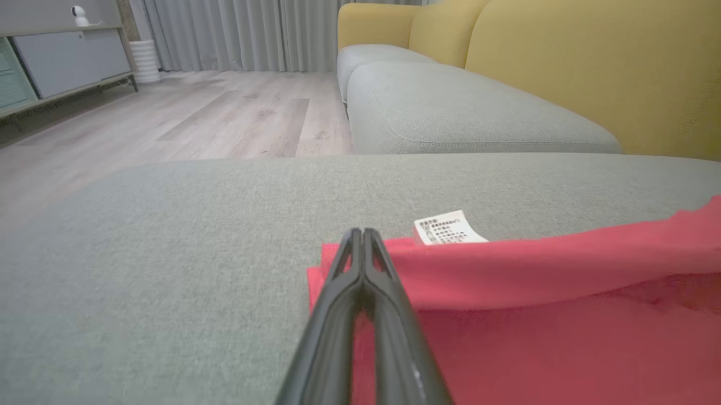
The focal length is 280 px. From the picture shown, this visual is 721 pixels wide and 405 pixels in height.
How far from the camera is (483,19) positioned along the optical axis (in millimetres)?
1263

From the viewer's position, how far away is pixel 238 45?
10.031 feet

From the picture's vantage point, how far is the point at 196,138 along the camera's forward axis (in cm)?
139.7

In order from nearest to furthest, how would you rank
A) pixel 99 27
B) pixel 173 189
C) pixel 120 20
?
pixel 173 189 < pixel 99 27 < pixel 120 20

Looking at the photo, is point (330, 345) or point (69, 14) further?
point (69, 14)

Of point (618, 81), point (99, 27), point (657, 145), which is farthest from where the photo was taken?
point (99, 27)

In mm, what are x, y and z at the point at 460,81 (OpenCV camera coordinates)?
(315, -424, 866)

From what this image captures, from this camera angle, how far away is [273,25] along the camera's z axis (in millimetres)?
2962

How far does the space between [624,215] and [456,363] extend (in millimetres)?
229

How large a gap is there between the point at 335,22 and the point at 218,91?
5.111 feet

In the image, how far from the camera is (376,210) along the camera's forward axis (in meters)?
0.25

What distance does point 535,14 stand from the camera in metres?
0.93

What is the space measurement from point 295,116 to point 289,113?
9.1cm

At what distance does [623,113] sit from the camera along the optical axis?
2.090 ft

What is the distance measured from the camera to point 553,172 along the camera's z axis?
0.32 meters

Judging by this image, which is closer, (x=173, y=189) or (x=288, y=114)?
(x=173, y=189)

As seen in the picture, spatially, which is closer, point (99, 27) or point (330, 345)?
point (330, 345)

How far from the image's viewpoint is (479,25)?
129.0 centimetres

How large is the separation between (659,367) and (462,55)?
5.609 ft

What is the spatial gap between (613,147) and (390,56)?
48.00 inches

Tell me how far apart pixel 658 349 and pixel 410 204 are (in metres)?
0.18

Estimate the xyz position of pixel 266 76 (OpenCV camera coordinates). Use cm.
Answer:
(-100.5, -149.1, 293.4)

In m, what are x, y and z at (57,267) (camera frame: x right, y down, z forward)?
(-0.223, 0.038, 0.192)
